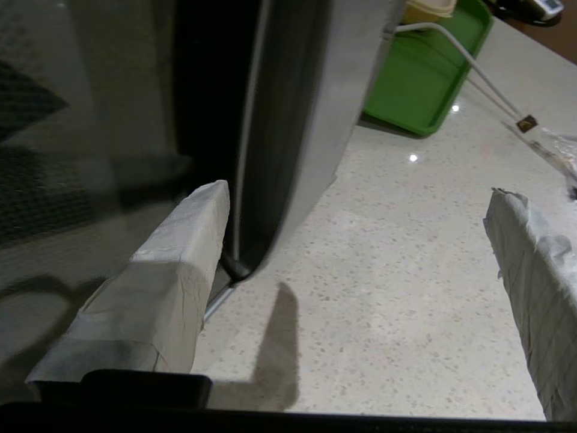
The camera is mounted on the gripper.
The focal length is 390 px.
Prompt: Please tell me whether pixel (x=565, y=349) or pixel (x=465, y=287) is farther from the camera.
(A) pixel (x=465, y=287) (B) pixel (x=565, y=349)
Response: A

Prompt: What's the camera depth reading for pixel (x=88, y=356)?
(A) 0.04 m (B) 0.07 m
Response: B

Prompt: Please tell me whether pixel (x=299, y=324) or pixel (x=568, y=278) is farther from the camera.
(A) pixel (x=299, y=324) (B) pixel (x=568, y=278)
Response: A

